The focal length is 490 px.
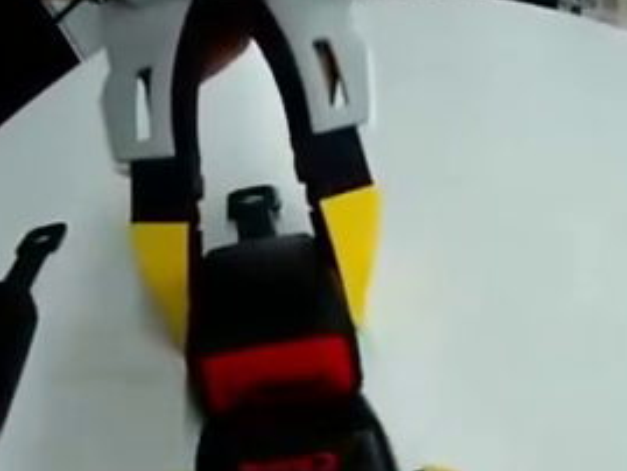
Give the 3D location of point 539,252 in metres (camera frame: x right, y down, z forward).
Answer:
(0.103, 0.007, 0.209)

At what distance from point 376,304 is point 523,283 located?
63 mm

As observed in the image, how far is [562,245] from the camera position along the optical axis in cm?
21.2

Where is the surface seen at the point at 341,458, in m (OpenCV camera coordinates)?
(0.007, 0.050, 0.102)

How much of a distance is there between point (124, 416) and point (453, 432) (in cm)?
10.6

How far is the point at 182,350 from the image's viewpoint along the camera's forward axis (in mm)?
173

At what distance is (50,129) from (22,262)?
0.944 feet

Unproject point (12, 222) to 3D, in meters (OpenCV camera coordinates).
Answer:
(-0.196, -0.011, 0.280)

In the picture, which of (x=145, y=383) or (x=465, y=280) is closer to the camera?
(x=145, y=383)

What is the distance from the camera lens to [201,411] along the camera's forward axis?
149 millimetres

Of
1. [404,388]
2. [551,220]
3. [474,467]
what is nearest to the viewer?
[474,467]

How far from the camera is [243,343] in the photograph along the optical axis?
0.130 meters

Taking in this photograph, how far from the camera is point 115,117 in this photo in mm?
158

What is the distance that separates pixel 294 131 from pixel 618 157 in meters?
0.254

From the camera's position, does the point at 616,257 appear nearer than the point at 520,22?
Yes

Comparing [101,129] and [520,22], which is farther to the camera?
[520,22]

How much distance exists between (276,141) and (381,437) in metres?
0.265

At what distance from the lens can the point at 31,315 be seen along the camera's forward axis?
18.2cm

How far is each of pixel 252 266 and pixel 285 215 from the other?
0.085m

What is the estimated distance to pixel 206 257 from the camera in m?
0.179

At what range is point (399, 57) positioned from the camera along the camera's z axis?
0.561 m

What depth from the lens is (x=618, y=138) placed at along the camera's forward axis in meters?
0.324

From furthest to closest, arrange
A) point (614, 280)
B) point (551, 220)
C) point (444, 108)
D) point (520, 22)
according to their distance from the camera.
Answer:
1. point (520, 22)
2. point (444, 108)
3. point (551, 220)
4. point (614, 280)
